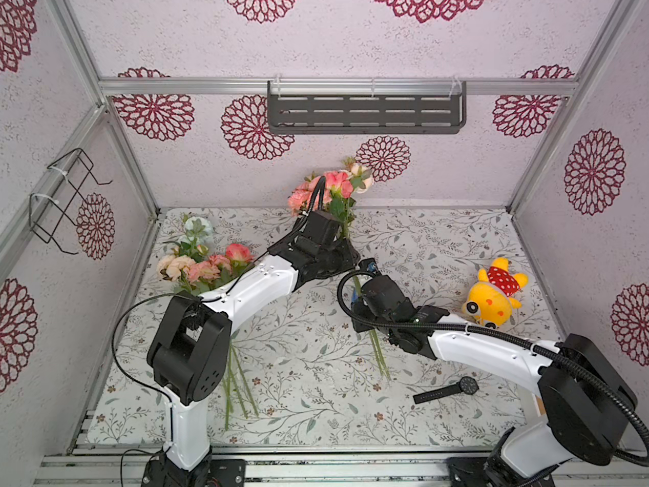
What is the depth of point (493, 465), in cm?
67.7
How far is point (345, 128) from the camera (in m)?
0.952
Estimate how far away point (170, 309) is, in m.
0.516
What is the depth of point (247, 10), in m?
0.832
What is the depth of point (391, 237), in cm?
117.3
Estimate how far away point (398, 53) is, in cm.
90.3
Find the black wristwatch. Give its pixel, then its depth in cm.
(468, 385), 87.3 cm
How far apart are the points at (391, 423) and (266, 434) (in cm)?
26.9
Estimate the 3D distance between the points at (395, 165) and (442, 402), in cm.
67.6
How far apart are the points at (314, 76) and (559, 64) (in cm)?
59.8
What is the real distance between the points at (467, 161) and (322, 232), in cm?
66.8
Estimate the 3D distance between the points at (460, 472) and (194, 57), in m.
1.077
